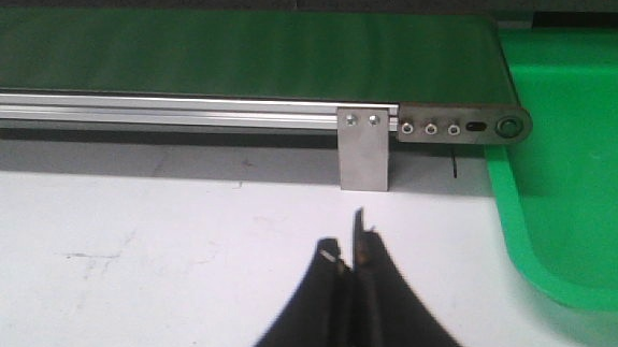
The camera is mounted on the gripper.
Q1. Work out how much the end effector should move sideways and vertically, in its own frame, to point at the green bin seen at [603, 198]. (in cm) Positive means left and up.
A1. -17.0, -9.5

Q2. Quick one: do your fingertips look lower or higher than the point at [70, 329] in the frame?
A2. higher

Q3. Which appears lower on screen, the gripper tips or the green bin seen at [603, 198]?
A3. the gripper tips

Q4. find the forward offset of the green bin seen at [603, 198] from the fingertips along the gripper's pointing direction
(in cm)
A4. 21.9

